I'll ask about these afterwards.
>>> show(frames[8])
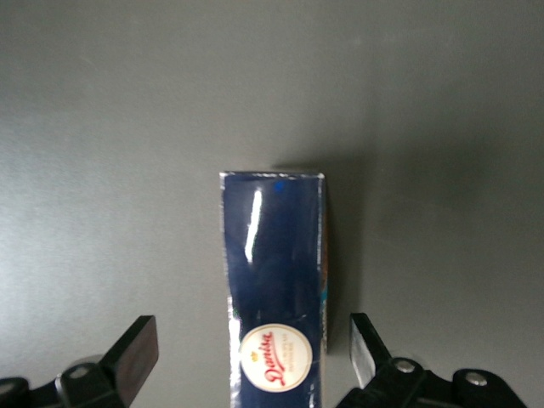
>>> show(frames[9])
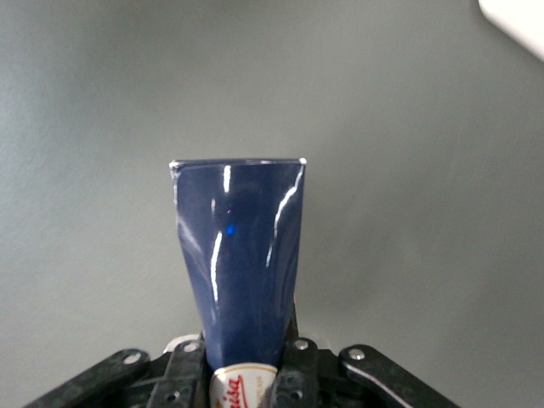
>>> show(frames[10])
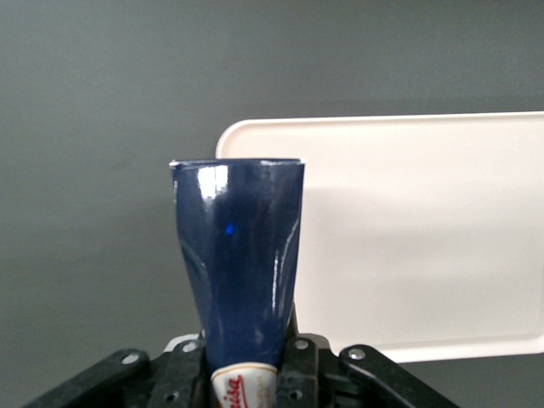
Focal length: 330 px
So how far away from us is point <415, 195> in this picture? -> 0.346 m
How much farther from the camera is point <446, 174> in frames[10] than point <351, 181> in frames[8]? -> 0.100 m
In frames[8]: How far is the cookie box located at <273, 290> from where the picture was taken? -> 0.171 m
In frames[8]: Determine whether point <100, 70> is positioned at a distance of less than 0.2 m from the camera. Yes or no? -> no
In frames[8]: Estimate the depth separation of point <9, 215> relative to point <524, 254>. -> 0.047 m
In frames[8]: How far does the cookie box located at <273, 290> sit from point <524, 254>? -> 0.192 m
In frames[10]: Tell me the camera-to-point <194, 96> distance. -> 0.323 m
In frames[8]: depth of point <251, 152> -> 0.250 m
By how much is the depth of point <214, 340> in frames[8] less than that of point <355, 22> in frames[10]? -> 0.046 m
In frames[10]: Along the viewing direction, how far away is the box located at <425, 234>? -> 0.352 m
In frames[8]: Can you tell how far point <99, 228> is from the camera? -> 0.275 m
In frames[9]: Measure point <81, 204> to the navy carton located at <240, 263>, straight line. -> 0.278 m
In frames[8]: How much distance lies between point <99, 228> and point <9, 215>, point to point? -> 0.084 m
